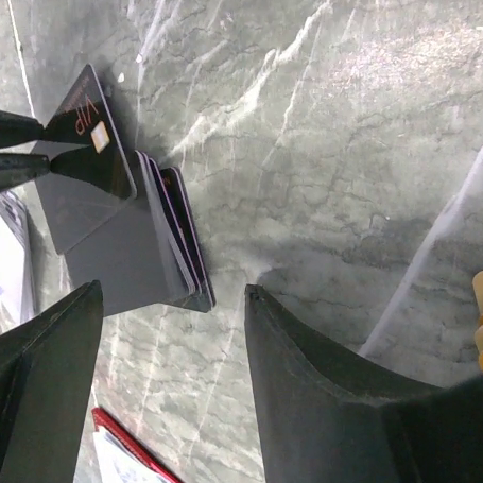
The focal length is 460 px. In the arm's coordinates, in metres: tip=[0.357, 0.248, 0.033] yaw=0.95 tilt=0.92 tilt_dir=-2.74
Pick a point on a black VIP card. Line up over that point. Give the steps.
Black VIP card: pixel (88, 187)
Going straight down, the gripper lands at: (218, 271)
Error right in the picture ≈ -0.064 m
Error up in the picture ≈ 0.018 m
Picture right, in the arm's axes = (cos(yaw), sin(yaw)) = (cos(0.95), sin(0.95)) = (0.582, 0.813)
Picture up, in the arm's axes = (-sin(yaw), cos(yaw)) = (-0.813, 0.582)
Move = error right × picture right + error up × picture up = -0.064 × (0.582, 0.813) + 0.018 × (-0.813, 0.582) = (-0.052, -0.042) m
New position = tip + move = (0.357, 0.248) + (-0.052, -0.042) = (0.305, 0.206) m
Length of the move = √((-0.052)² + (-0.042)²) = 0.067 m
Lined up to begin with (within 0.02 m)? 0.067 ≥ 0.02, so no
